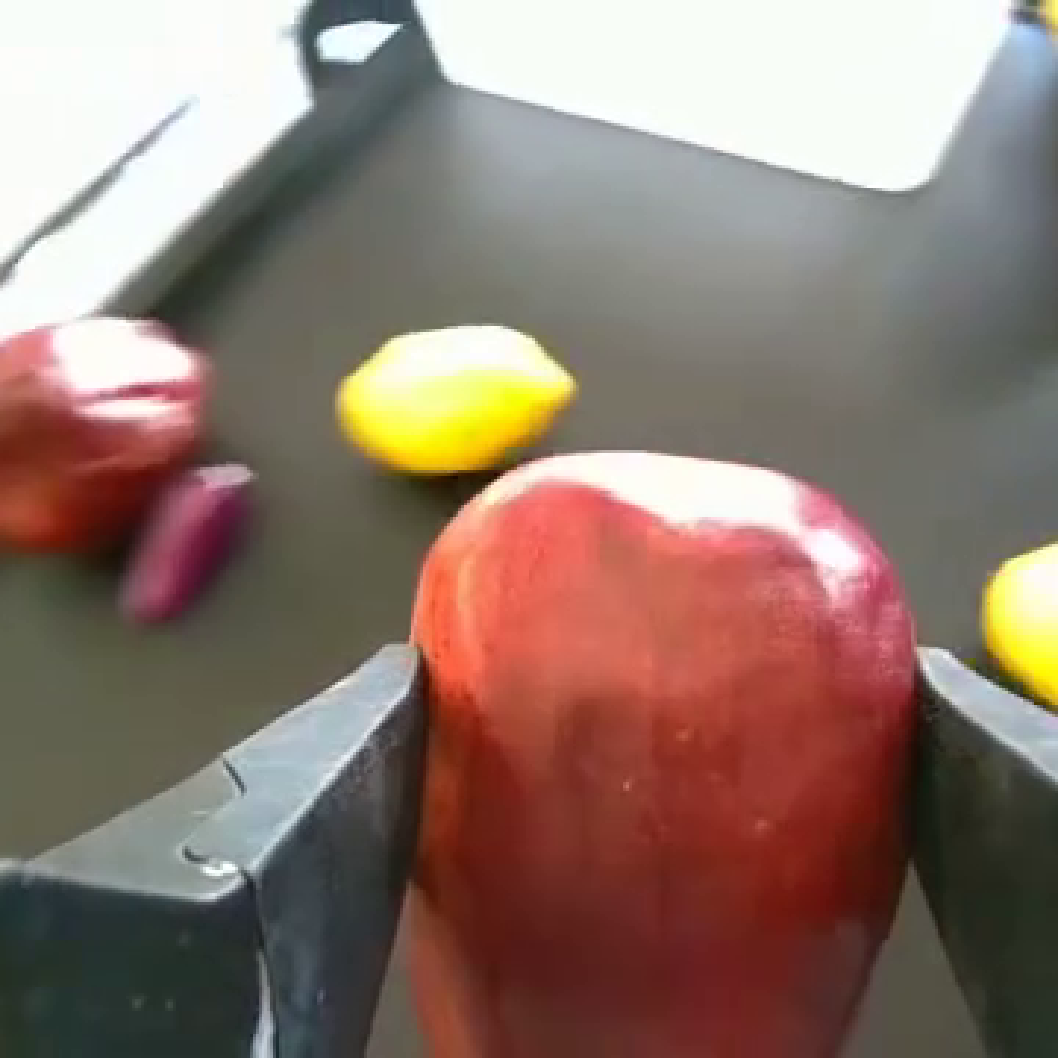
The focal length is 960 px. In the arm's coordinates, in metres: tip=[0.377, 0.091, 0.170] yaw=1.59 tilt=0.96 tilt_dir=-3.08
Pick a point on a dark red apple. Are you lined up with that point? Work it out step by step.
Dark red apple: at (668, 721)
Where the gripper would land if lowered straight down: (649, 705)
Error right in the picture ≈ 0.001 m
Error up in the picture ≈ -0.011 m
Picture right, in the arm's axes = (cos(yaw), sin(yaw)) = (cos(1.59), sin(1.59)) = (-0.019, 1.000)
Picture up, in the arm's axes = (-sin(yaw), cos(yaw)) = (-1.000, -0.019)
Move = error right × picture right + error up × picture up = 0.001 × (-0.019, 1.000) + (-0.011) × (-1.000, -0.019) = (0.011, 0.001) m
Goal = tip + move = (0.377, 0.091) + (0.011, 0.001) = (0.388, 0.092) m
Distance to move = √(0.011² + 0.001²) = 0.011 m
Lined up (within 0.02 m)? 0.011 < 0.02, so yes
